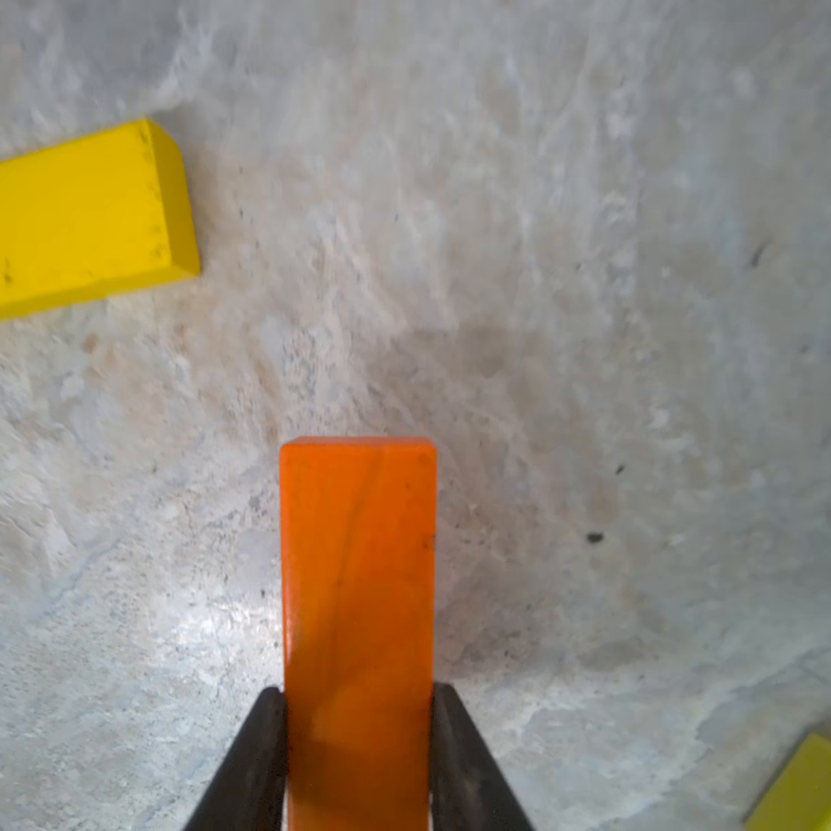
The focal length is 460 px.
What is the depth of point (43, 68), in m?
0.121
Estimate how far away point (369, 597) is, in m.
0.081
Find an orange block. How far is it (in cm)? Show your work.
Pixel: (331, 584)
Edge pixels: (284, 634), (432, 634)
Span in pixels = 432 − 284 = 148 px
True span ≈ 2.6 cm
Depth = focal length × true span ÷ span in pixels = 460 × 2.6 ÷ 148 = 8.1 cm
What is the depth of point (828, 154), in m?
0.097
